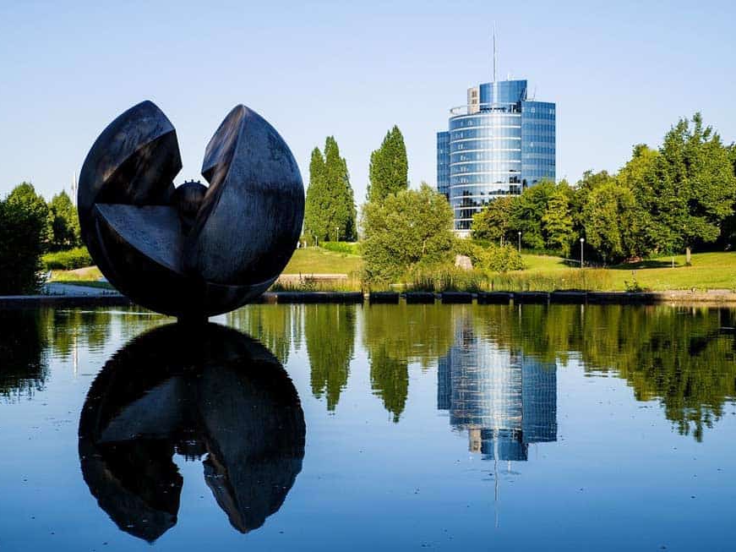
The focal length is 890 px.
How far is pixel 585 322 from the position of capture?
25544 millimetres

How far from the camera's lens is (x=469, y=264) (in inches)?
2072

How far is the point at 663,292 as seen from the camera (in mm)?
37617

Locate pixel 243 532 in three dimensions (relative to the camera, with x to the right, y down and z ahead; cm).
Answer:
(-91, 187, 649)

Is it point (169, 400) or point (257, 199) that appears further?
point (257, 199)

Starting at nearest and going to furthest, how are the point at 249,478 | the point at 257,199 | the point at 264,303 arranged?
the point at 249,478 → the point at 257,199 → the point at 264,303

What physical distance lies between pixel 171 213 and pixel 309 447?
1141 centimetres

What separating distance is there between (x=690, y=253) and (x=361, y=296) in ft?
138

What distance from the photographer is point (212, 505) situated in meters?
7.15

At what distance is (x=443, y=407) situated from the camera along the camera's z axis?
453 inches

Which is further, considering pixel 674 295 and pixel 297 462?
pixel 674 295

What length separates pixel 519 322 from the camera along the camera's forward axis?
25.2 meters

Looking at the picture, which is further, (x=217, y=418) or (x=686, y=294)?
(x=686, y=294)

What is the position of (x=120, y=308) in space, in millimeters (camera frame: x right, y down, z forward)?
(-8792, 1141, 31476)

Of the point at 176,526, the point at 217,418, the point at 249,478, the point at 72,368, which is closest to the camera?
the point at 176,526

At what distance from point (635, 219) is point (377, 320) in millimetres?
44778

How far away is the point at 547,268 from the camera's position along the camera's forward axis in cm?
7478

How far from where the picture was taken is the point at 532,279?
40.0m

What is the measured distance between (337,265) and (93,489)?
6604 cm

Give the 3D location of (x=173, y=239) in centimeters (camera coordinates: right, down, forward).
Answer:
(-414, -77, 1890)

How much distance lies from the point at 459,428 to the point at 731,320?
18499 millimetres

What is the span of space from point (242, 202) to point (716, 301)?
2542cm

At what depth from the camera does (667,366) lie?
15.5 meters
